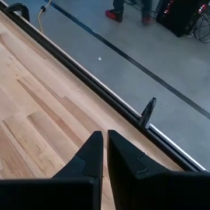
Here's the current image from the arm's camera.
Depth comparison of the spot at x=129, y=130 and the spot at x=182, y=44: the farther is the spot at x=182, y=44.
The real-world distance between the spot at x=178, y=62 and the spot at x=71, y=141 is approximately 2.158 m.
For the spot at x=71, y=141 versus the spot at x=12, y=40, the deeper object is the spot at x=12, y=40.
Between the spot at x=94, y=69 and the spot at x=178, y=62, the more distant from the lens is the spot at x=178, y=62.
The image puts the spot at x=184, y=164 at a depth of 0.421 m.
